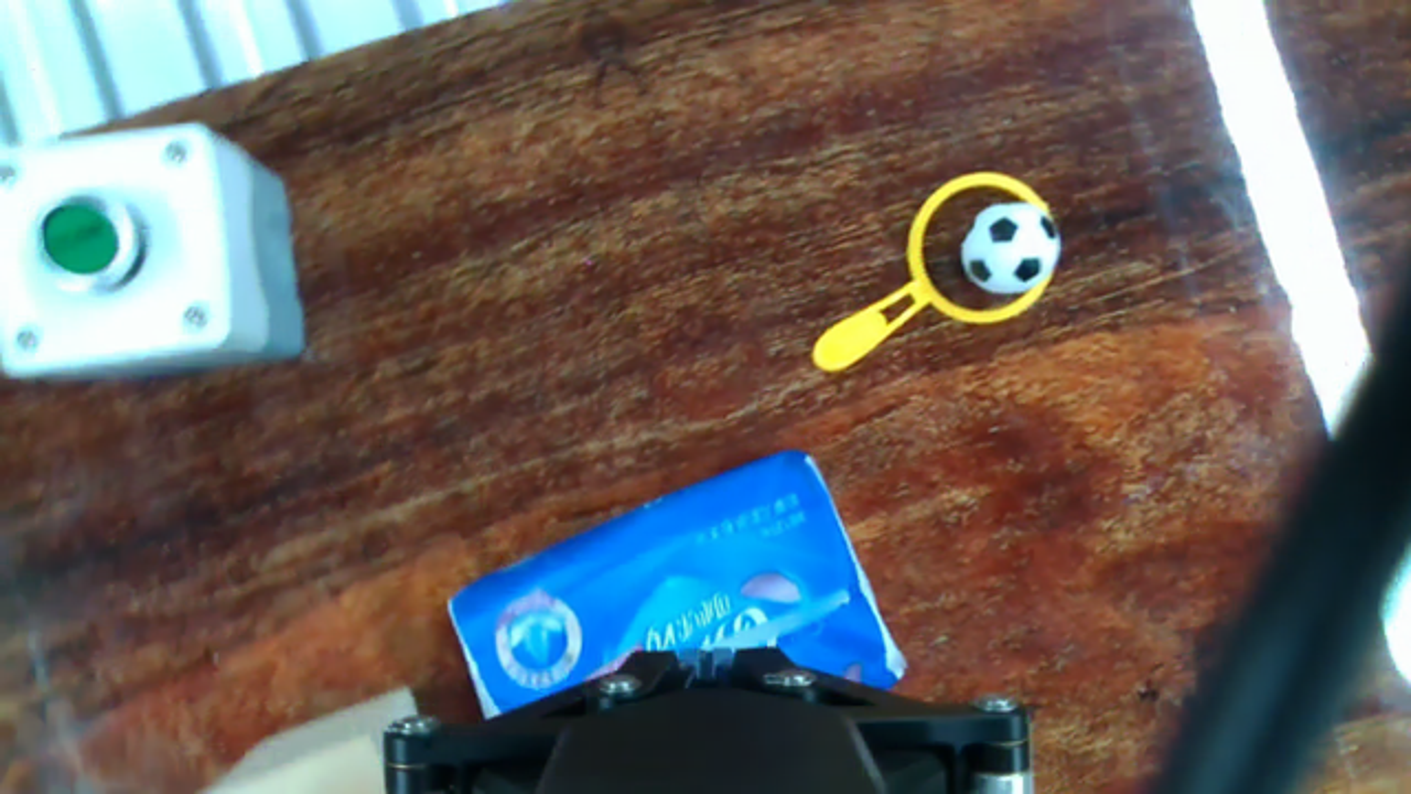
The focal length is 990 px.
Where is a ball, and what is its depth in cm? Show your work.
Pixel: (1015, 250)
Opposite edges: (989, 292), (1033, 205)
Size in pixels = √((1033 - 989)² + (292 - 205)²) = 97 px
Physical size ≈ 3.6 cm
Depth = focal length × physical size / size in pixels = 990 × 3.6 / 97 = 36.7 cm
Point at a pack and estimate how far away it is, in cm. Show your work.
Pixel: (660, 596)
Opposite edges: (483, 705), (856, 561)
Size in pixels = √((856 - 483)² + (705 - 561)²) = 400 px
Physical size ≈ 14.1 cm
Depth = focal length × physical size / size in pixels = 990 × 14.1 / 400 = 34.9 cm
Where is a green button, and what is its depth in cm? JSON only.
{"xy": [78, 237], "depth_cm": 31.1}
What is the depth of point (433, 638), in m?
0.396
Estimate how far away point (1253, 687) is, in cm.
41.9
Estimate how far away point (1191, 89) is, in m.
0.418
